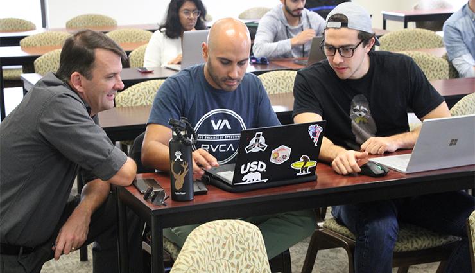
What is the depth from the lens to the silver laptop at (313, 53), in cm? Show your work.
Opposite edges: (322, 36), (299, 64)
Physical span parallel to the image plane ≈ 19.5 cm
Apparent span = √((322 − 299)² + (64 − 36)²) = 36 px
Focal length ≈ 710 px
Depth = focal length × physical span ÷ apparent span = 710 × 19.5 ÷ 36 = 384.6 cm
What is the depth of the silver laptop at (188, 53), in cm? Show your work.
Opposite edges: (201, 30), (178, 71)
Physical span parallel to the image plane ≈ 26.6 cm
Apparent span = √((201 − 178)² + (71 − 30)²) = 47 px
Depth = focal length × physical span ÷ apparent span = 710 × 26.6 ÷ 47 = 401.8 cm
